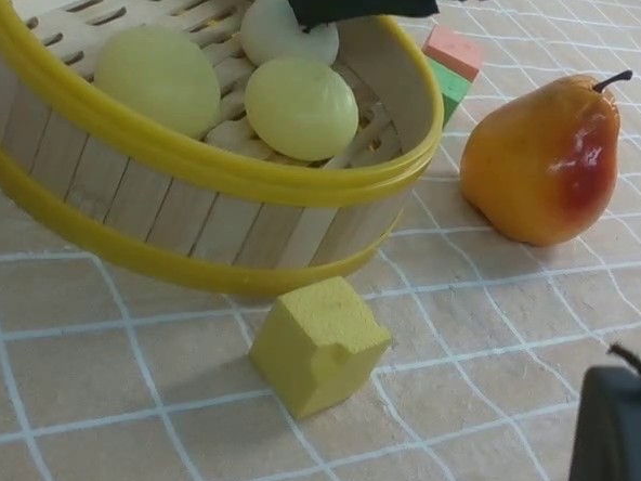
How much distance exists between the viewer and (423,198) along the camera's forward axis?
0.531 metres

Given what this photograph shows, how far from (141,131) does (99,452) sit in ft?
0.377

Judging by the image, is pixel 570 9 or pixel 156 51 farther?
pixel 570 9

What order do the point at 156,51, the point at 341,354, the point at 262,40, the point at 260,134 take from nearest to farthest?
the point at 341,354 < the point at 156,51 < the point at 260,134 < the point at 262,40

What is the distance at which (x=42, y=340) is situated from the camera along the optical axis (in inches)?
13.70

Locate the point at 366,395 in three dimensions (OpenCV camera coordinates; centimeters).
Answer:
(1.9, 6.3, 40.1)

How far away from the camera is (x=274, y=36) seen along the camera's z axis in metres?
0.483

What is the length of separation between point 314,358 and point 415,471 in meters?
0.062

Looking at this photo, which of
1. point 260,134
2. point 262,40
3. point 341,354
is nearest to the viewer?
point 341,354

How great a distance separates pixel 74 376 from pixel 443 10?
1.630 ft

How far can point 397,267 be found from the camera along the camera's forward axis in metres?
0.476

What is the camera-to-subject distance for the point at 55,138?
371 millimetres

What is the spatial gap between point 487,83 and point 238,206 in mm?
348

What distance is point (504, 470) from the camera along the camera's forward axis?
0.401m

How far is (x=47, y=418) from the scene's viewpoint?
0.325 metres

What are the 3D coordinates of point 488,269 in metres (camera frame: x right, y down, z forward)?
(0.087, 0.015, 0.507)

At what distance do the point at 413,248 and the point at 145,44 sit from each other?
0.556 ft

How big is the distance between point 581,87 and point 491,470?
0.722ft

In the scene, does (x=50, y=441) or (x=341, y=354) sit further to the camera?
(x=341, y=354)

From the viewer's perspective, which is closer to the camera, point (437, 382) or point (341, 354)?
point (341, 354)

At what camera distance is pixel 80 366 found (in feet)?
1.139

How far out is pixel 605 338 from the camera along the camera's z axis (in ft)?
1.657

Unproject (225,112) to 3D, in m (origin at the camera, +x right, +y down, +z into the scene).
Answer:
(-0.045, -0.061, 0.460)
